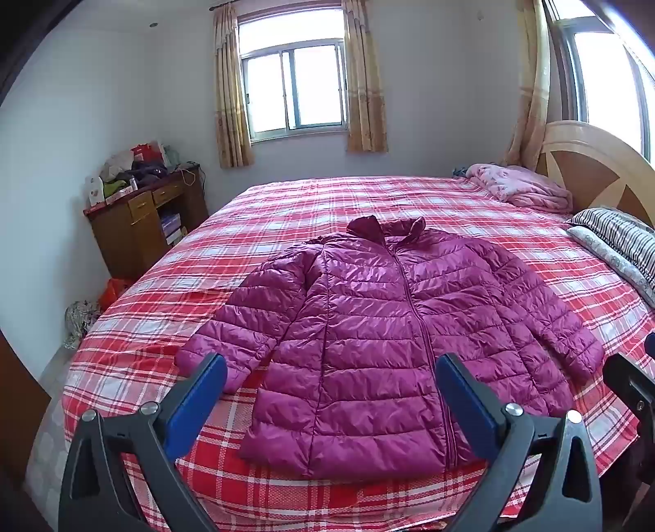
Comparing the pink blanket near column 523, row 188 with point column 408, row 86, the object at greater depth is point column 408, row 86.
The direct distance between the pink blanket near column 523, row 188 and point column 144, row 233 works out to 2.44m.
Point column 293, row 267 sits 0.51m from the camera.
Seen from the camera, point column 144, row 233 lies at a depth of 1.49m.
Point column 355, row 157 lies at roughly 2.14m from the camera.
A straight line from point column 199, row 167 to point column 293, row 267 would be 2.39m long.
